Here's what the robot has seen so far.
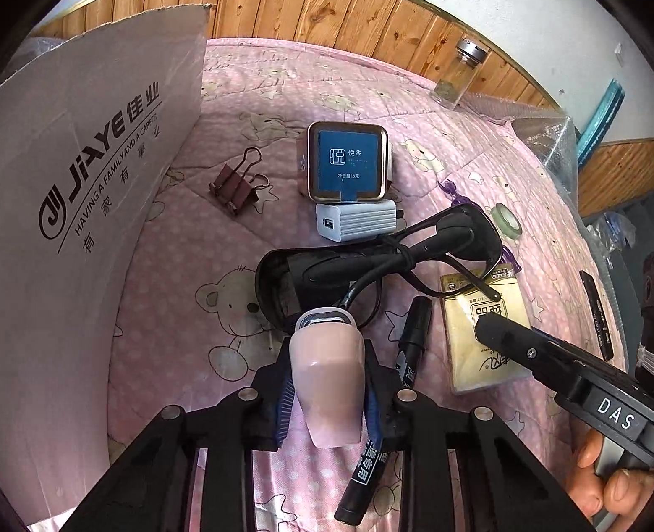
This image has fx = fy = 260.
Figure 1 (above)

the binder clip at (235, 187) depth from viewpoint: 16cm
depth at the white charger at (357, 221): 15cm
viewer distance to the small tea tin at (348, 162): 14cm
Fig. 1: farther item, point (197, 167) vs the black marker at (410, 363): point (197, 167)
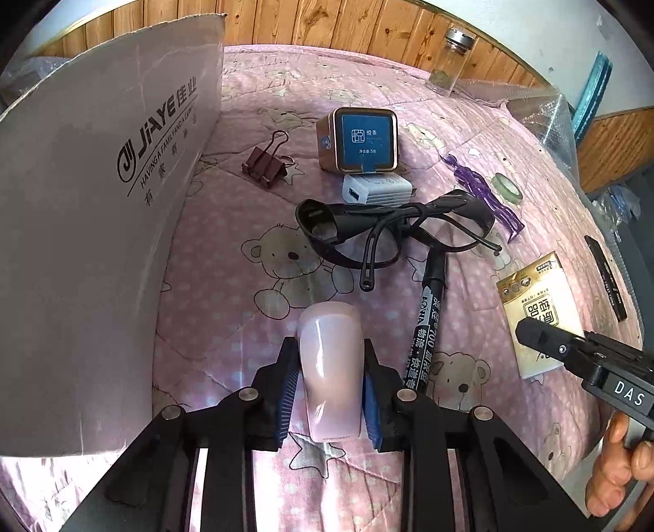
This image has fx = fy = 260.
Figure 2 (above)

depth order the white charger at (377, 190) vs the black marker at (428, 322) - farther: the white charger
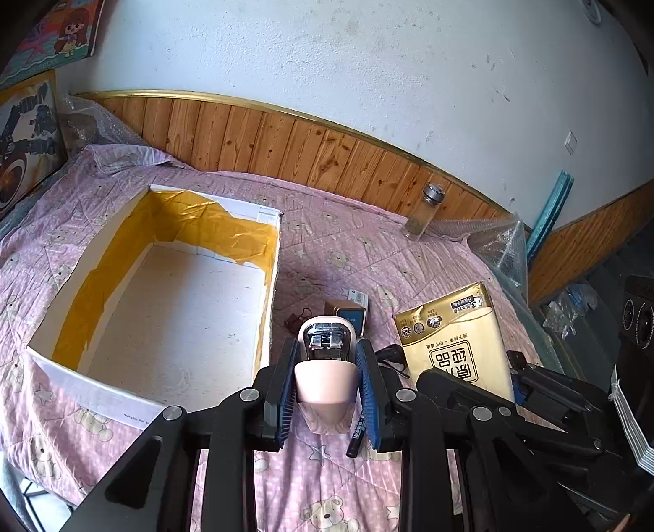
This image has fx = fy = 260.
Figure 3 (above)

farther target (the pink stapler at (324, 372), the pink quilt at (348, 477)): the pink quilt
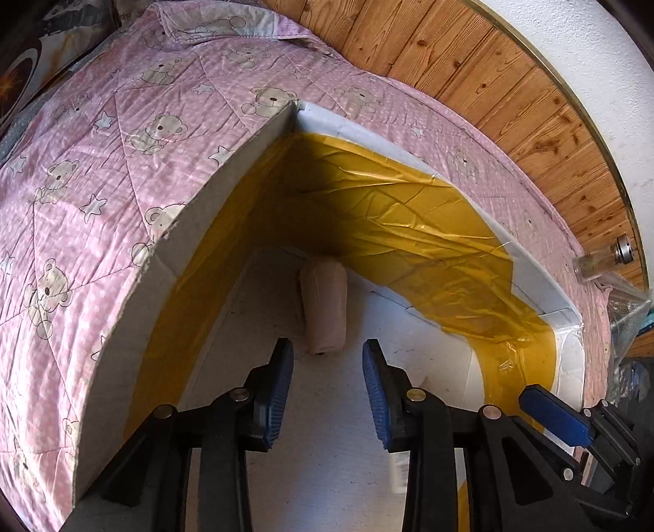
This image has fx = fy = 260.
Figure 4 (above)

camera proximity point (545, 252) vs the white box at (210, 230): the white box at (210, 230)
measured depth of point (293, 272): 18cm
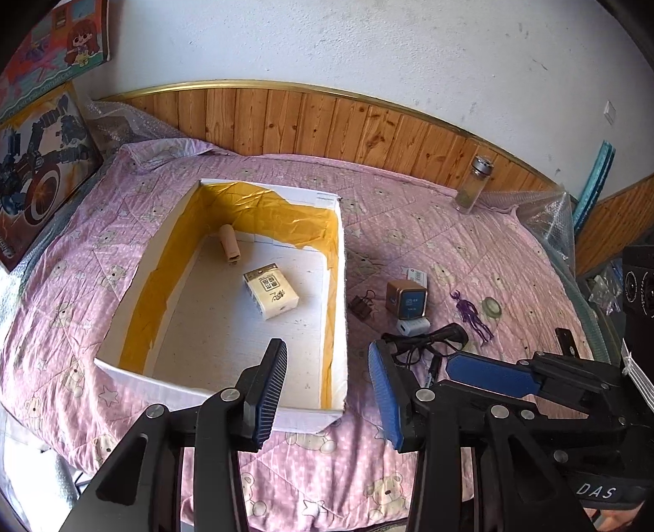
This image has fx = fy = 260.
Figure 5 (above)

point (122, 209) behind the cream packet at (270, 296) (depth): 9cm
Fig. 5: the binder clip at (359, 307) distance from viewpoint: 39cm
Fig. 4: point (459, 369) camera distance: 20cm
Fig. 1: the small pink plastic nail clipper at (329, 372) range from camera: 7cm
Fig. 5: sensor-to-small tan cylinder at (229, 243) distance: 39cm
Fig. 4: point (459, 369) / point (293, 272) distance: 17cm
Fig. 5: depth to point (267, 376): 9cm
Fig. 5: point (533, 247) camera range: 70cm
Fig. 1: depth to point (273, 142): 20cm
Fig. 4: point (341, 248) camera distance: 15cm
